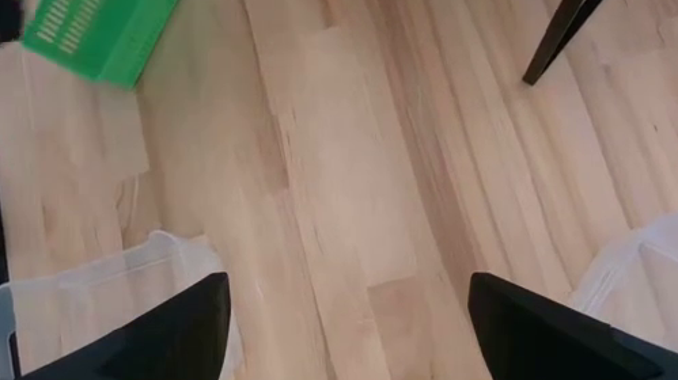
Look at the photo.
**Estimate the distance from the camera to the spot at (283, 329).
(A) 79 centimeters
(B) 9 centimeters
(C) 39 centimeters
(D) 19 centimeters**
(C)

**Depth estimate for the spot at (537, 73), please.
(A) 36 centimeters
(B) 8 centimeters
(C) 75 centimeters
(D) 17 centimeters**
(A)

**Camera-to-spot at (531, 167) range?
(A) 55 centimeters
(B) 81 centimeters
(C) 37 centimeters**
(C)

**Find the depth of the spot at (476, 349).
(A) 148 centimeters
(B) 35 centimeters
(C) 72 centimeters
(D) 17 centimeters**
(B)

